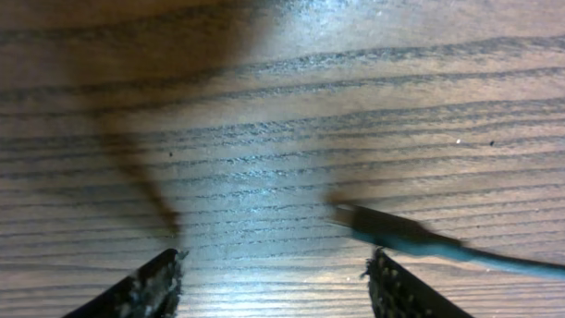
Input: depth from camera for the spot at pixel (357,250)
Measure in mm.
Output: 119 mm
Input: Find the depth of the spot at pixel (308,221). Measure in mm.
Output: 105 mm
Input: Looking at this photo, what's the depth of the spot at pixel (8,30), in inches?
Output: 2.4 in
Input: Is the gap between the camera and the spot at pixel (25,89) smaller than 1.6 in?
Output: no
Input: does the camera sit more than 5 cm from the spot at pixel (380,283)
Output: yes
